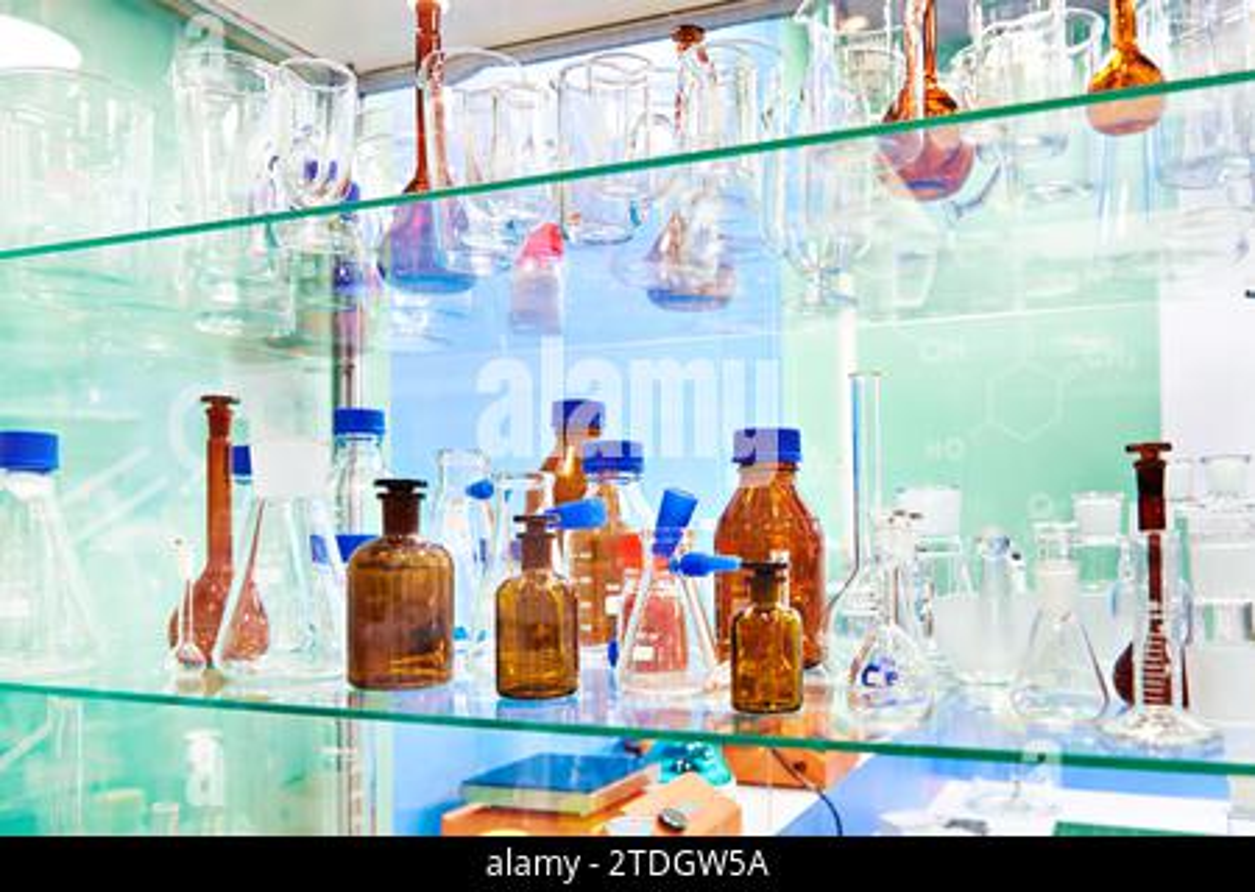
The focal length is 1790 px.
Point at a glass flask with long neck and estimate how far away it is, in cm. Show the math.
Location: (865, 514)
Edge pixels: (840, 684), (874, 372)
Span in pixels = sqrt((874 - 840)**2 + (684 - 372)**2) = 314 px
Physical span ~ 25.0 cm
Distance = focal length * physical span / span in pixels = 1790 * 25.0 / 314 = 142.5 cm
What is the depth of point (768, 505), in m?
1.51
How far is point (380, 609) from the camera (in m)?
1.43
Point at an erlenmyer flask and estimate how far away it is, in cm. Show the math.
Location: (1058, 642)
Edge pixels: (1055, 525), (1061, 726)
Span in pixels = sqrt((1061 - 1055)**2 + (726 - 525)**2) = 201 px
Physical span ~ 14.7 cm
Distance = focal length * physical span / span in pixels = 1790 * 14.7 / 201 = 130.9 cm
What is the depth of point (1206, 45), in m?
1.29
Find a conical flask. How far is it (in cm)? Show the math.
Location: (285, 575)
Edge pixels: (280, 681), (297, 441)
Span in pixels = sqrt((297 - 280)**2 + (681 - 441)**2) = 241 px
Physical span ~ 20.6 cm
Distance = focal length * physical span / span in pixels = 1790 * 20.6 / 241 = 153.0 cm
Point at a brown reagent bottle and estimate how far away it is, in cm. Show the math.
Location: (771, 533)
Edge pixels: (762, 430), (807, 667)
Span in pixels = sqrt((807 - 762)**2 + (667 - 430)**2) = 241 px
Physical span ~ 20.3 cm
Distance = focal length * physical span / span in pixels = 1790 * 20.3 / 241 = 150.8 cm
